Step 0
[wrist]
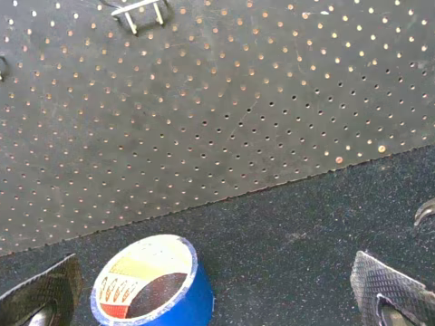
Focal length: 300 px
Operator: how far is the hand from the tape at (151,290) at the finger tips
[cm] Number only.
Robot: 22.0
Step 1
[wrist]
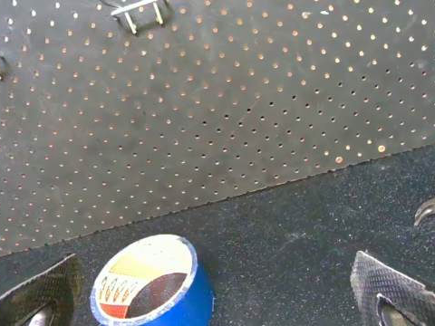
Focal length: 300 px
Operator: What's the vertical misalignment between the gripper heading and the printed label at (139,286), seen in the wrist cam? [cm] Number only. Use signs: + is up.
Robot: -16.6
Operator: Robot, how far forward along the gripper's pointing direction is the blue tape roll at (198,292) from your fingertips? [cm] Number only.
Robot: 8.3
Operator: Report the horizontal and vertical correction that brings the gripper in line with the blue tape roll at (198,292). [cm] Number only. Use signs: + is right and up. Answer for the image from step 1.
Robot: (-1.6, -12.2)
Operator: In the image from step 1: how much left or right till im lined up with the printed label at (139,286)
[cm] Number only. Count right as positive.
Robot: -7.8
